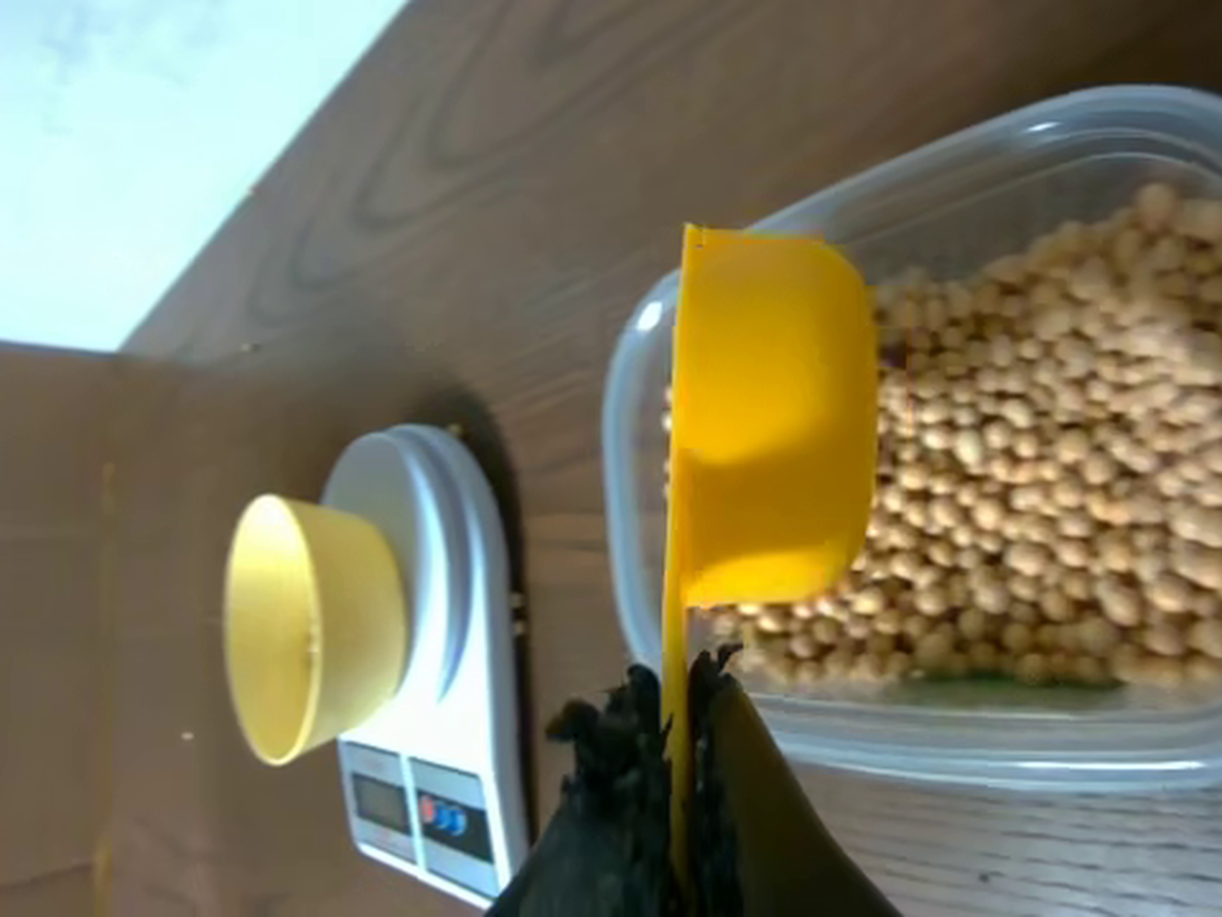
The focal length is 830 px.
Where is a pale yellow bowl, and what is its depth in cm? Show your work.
Pixel: (314, 701)
Edge pixels: (316, 508), (316, 745)
Size in pixels = 745 − 508 = 237 px
Physical size ≈ 9.9 cm
Distance = focal length × physical size / size in pixels = 830 × 9.9 / 237 = 34.7 cm
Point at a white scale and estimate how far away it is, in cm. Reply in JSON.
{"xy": [434, 752], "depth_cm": 37.9}
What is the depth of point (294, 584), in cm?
42.4
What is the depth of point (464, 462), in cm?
38.4
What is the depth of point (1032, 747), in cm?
14.7
